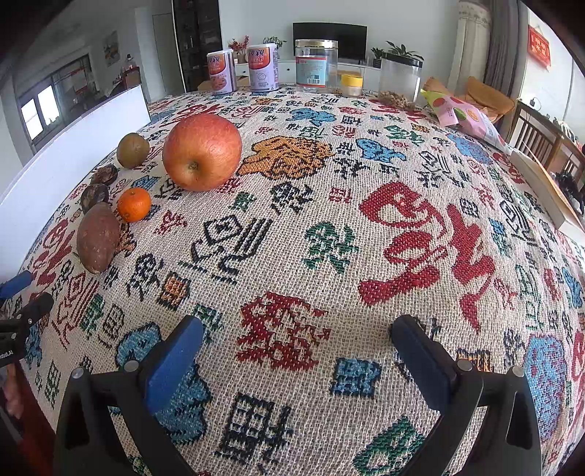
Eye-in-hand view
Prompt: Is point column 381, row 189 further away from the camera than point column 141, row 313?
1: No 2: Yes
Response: 2

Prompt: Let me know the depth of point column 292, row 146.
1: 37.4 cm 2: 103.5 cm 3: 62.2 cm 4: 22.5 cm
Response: 4

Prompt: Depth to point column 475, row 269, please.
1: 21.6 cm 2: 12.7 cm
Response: 2

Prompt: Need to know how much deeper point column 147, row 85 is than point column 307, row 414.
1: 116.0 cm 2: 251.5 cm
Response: 2

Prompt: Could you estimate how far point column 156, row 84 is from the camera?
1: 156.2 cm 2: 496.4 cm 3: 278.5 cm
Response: 3

